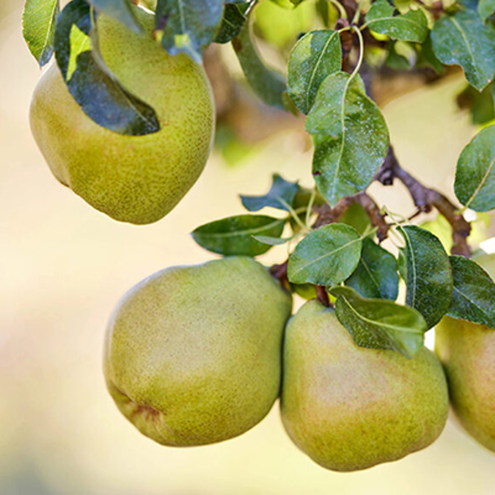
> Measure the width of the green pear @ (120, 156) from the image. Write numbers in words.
Three inches
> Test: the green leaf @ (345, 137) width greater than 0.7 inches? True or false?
True
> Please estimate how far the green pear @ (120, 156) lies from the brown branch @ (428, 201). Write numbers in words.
Seven inches
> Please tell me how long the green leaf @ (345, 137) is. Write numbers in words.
Two inches
